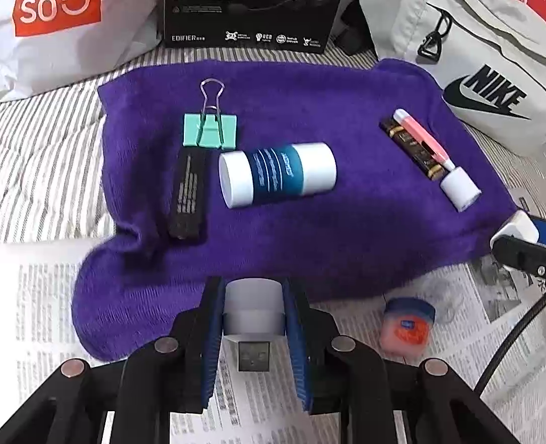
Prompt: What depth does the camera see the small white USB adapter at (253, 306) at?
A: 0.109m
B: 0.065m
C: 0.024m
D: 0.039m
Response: A: 0.109m

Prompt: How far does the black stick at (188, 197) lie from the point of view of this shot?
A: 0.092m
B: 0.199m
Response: B: 0.199m

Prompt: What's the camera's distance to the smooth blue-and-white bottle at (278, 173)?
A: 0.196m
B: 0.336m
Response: A: 0.196m

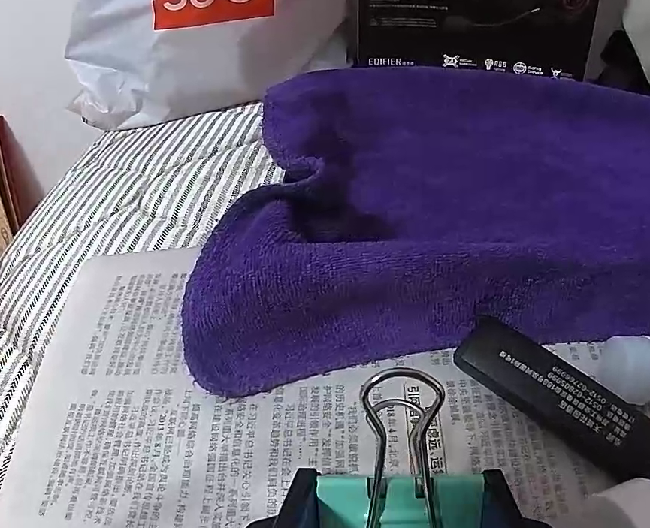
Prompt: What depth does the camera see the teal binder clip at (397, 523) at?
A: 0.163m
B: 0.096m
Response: B: 0.096m

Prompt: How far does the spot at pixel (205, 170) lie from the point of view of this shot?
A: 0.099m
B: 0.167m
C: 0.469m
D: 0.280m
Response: D: 0.280m

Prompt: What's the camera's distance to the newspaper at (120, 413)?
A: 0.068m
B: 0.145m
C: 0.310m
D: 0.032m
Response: B: 0.145m

